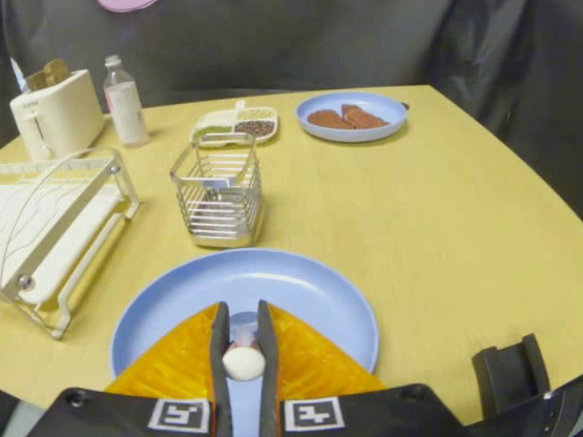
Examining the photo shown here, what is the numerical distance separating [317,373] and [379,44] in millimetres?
921

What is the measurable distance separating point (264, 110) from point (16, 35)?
101.6 cm

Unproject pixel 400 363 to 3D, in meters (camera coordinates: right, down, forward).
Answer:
(0.094, 0.141, 0.254)

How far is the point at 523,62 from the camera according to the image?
0.758 m

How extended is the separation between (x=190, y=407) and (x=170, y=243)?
0.352m

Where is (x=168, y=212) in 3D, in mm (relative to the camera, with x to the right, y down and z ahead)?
(-167, -6, 449)

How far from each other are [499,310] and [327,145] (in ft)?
1.324

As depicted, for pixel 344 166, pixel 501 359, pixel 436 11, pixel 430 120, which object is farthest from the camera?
pixel 436 11

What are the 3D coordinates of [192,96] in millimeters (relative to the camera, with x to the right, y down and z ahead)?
(-288, -413, 928)

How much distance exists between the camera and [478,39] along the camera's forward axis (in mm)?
744

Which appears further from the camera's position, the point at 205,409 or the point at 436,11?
the point at 436,11

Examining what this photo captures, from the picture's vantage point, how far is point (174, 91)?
3.016 ft

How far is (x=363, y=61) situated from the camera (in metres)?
0.818

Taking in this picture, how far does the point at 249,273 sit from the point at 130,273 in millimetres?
141

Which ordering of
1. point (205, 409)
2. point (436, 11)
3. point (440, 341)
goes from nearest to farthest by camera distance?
point (205, 409), point (440, 341), point (436, 11)

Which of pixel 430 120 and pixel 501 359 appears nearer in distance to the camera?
pixel 501 359

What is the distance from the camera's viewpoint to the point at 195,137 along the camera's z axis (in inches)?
24.49

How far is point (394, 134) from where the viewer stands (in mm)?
579

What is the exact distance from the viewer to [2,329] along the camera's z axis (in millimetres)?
277

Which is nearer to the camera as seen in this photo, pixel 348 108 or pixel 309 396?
pixel 309 396

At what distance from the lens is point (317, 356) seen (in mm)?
107

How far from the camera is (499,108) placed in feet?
2.875

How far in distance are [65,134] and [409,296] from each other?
25.81 inches
